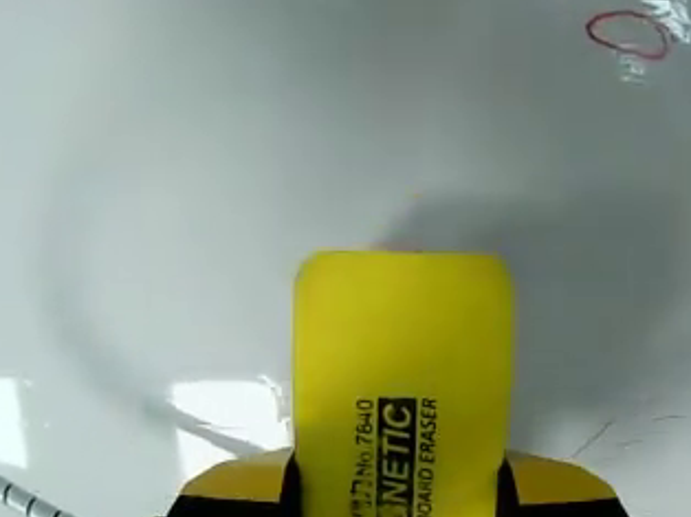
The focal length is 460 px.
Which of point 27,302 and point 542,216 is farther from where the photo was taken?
point 27,302

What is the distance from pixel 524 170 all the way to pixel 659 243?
5.8cm

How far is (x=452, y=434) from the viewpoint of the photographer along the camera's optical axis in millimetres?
87

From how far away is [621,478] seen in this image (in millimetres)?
136

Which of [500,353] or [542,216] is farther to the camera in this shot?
[542,216]

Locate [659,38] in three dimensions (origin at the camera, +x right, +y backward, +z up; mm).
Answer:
(129, -146, 94)

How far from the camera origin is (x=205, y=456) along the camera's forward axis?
0.160m

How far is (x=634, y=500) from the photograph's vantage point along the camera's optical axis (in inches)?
5.29

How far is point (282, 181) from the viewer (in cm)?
16.3

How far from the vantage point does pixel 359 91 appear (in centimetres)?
16.2

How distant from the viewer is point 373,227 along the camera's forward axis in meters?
0.157

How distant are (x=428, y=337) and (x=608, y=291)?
0.301 ft

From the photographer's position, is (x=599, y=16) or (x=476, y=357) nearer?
(x=476, y=357)

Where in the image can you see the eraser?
(403, 379)

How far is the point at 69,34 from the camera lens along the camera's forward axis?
7.41 inches

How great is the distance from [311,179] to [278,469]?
0.338ft

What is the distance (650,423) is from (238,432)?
152mm

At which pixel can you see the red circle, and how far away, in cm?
[632, 34], 14.8 cm

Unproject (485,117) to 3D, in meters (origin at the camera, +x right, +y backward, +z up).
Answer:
(0.049, -0.155, 0.050)
